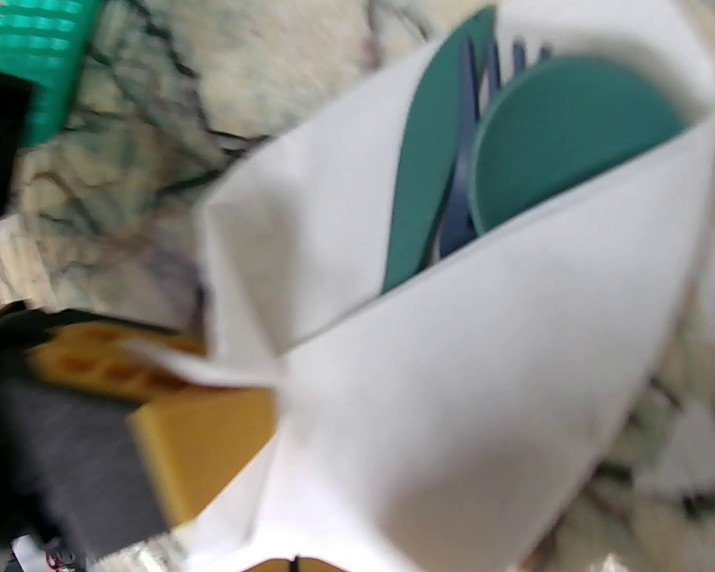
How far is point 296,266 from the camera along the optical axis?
0.12m

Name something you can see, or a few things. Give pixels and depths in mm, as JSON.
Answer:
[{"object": "navy fork", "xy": [458, 196], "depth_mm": 91}, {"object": "teal spoon", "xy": [572, 134], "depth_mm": 74}]

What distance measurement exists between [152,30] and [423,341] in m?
0.16

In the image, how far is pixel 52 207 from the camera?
230mm

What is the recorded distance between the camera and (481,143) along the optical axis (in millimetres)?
85

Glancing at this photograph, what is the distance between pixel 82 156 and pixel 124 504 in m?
0.18

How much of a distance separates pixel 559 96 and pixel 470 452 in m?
0.07

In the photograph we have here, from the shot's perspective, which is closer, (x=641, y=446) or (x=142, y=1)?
(x=641, y=446)

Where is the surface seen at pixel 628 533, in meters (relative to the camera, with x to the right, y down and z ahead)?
(0.060, 0.051, 0.075)

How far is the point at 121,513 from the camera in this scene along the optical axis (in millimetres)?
93

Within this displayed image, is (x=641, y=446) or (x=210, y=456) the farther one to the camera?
(x=210, y=456)

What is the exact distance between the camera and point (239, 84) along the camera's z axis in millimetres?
130

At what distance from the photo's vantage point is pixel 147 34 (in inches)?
6.29

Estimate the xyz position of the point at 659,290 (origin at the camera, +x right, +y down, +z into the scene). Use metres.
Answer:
(0.054, 0.000, 0.069)

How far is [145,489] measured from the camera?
0.09 meters

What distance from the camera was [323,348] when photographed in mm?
115

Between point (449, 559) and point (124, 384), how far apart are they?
0.283ft

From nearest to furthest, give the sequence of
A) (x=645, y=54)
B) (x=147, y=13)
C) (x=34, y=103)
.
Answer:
(x=645, y=54)
(x=34, y=103)
(x=147, y=13)
